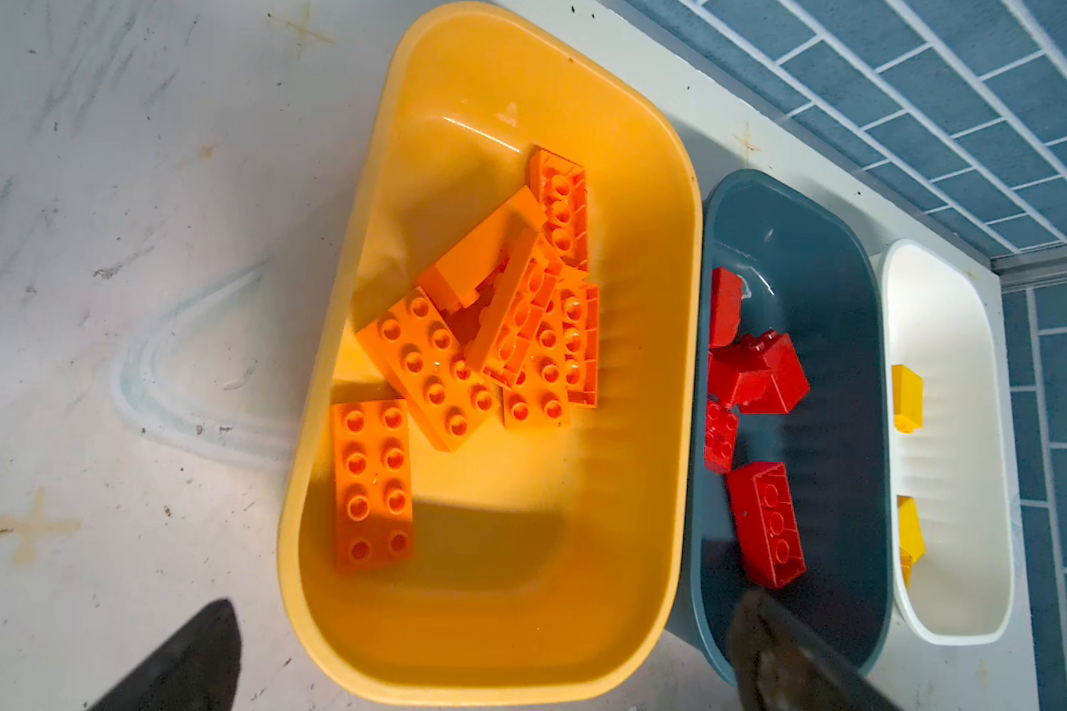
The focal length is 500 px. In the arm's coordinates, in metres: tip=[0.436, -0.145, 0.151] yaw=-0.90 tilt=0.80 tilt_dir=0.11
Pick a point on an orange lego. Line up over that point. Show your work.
Orange lego: at (370, 464)
Going straight down, the gripper lands at: (322, 510)
Error right in the image ≈ 0.016 m
Error up in the image ≈ 0.018 m
Image right, in the arm's axes = (cos(yaw), sin(yaw)) = (cos(-0.90), sin(-0.90)) = (0.622, -0.783)
Image up, in the arm's axes = (-sin(yaw), cos(yaw)) = (0.783, 0.622)
Move = error right × image right + error up × image up = 0.016 × (0.622, -0.783) + 0.018 × (0.783, 0.622) = (0.024, -0.001) m
New position = tip + move = (0.436, -0.145) + (0.024, -0.001) = (0.460, -0.146) m
Distance to move = √(0.024² + (-0.001)²) = 0.024 m
Lined up already (within 0.02 m)? 0.024 ≥ 0.02, so no
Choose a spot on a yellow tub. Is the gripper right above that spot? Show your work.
Yellow tub: at (530, 598)
Going straight down, the gripper lands at: (322, 510)
Error right in the image ≈ 0.098 m
Error up in the image ≈ -0.044 m
Image right, in the arm's axes = (cos(yaw), sin(yaw)) = (cos(-0.90), sin(-0.90)) = (0.622, -0.783)
Image up, in the arm's axes = (-sin(yaw), cos(yaw)) = (0.783, 0.622)
Move = error right × image right + error up × image up = 0.098 × (0.622, -0.783) + (-0.044) × (0.783, 0.622) = (0.027, -0.104) m
New position = tip + move = (0.436, -0.145) + (0.027, -0.104) = (0.463, -0.249) m
Distance to move = √(0.027² + (-0.104)²) = 0.107 m
Lined up (within 0.02 m)? 0.107 ≥ 0.02, so no
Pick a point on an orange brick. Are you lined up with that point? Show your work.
Orange brick: at (450, 280)
Going straight down, the gripper lands at: (322, 510)
Error right in the image ≈ 0.042 m
Error up in the image ≈ 0.090 m
Image right, in the arm's axes = (cos(yaw), sin(yaw)) = (cos(-0.90), sin(-0.90)) = (0.622, -0.783)
Image up, in the arm's axes = (-sin(yaw), cos(yaw)) = (0.783, 0.622)
Move = error right × image right + error up × image up = 0.042 × (0.622, -0.783) + 0.090 × (0.783, 0.622) = (0.097, 0.023) m
New position = tip + move = (0.436, -0.145) + (0.097, 0.023) = (0.533, -0.122) m
Distance to move = √(0.097² + 0.023²) = 0.100 m
Lined up (within 0.02 m)? 0.100 ≥ 0.02, so no
